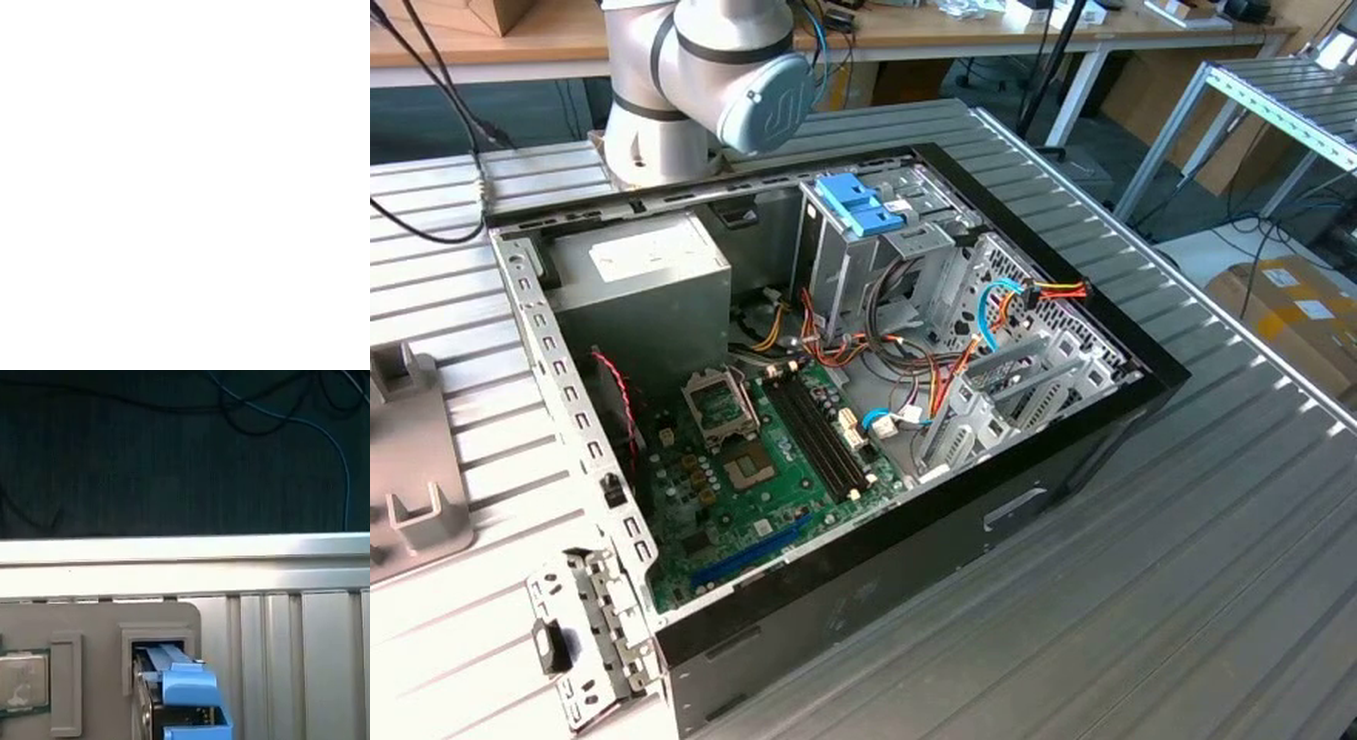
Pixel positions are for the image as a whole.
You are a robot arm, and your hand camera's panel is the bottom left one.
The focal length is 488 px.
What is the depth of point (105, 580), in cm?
30.1
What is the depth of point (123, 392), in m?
1.142
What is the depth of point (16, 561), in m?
0.296
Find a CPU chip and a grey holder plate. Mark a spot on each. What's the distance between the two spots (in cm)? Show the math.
CPU chip: pixel (19, 685), depth ≈ 27.6 cm
Grey holder plate: pixel (101, 695), depth ≈ 28.8 cm
Gap in the image plane ≈ 4.6 cm
Depth gap = 28.8 − 27.6 = 1.2 cm
Distance = √(gap in the image plane² + depth gap²) = √(4.6² + 1.2²) = 4.8 cm
